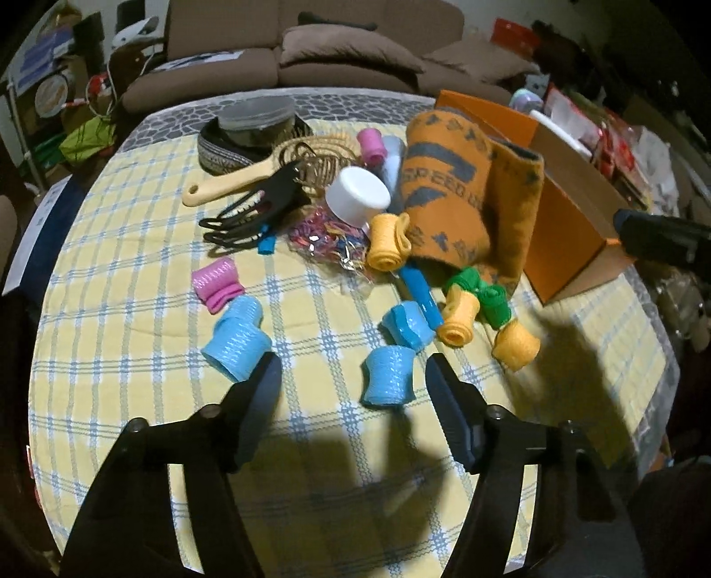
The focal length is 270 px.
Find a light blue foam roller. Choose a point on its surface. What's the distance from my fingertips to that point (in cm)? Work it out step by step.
Where the fingertips would meet: at (352, 360), depth ≈ 13.1 cm
Light blue foam roller: at (389, 364), depth ≈ 14.0 cm
Ahead = object depth - fingertip depth = 14.0 - 13.1 = 0.9 cm
Right of the fingertips ≈ 1.9 cm
Down from the fingertips ≈ 0.5 cm
Distance = √(ahead² + right² + down²) = √(0.9² + 1.9² + 0.5²) = 2.2 cm
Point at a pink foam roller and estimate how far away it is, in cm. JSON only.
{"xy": [216, 283], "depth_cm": 16.8}
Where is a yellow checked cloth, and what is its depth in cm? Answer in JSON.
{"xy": [346, 488], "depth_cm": 12.1}
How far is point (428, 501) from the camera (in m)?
0.12
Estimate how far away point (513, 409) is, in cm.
15.5
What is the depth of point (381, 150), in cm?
22.0
